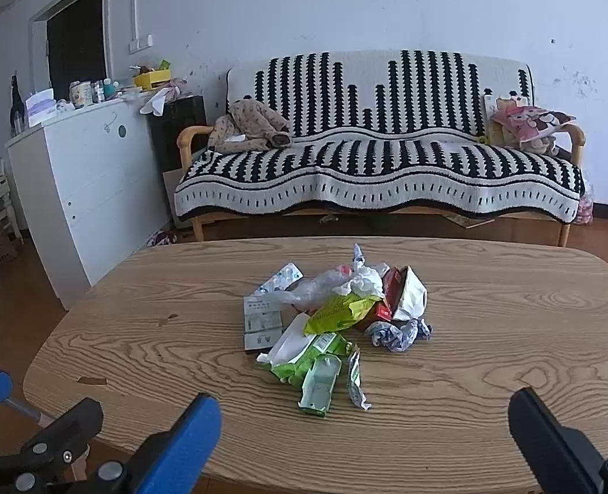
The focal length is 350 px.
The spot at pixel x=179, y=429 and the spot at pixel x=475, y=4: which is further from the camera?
The spot at pixel x=475, y=4
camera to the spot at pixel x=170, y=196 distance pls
Roughly 2.02m
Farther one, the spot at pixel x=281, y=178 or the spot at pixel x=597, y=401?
The spot at pixel x=281, y=178
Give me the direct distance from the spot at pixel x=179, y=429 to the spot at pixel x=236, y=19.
Roughly 2.23m
